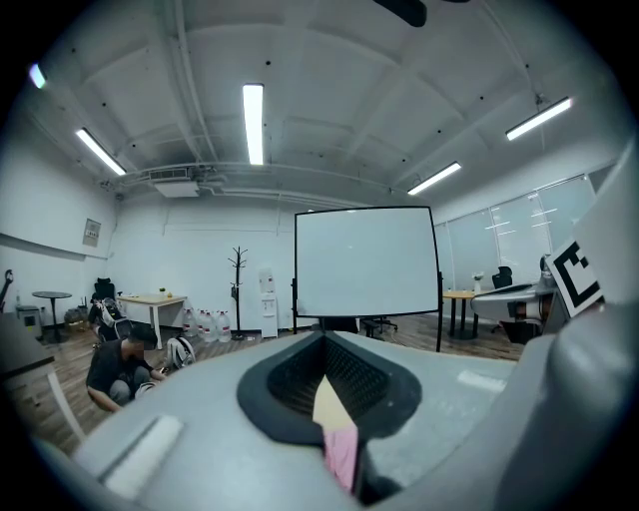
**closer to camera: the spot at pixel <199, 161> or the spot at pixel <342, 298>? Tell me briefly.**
Looks like the spot at pixel <342, 298>.

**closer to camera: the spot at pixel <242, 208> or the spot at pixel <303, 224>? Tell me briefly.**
Looks like the spot at pixel <303, 224>.

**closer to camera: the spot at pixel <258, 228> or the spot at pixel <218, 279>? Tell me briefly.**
Looks like the spot at pixel <218, 279>.

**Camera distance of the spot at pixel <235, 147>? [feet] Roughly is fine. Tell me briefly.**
Depth: 7 ft.

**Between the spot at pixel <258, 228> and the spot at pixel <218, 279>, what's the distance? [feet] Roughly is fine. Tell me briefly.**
Looks like 4 ft.

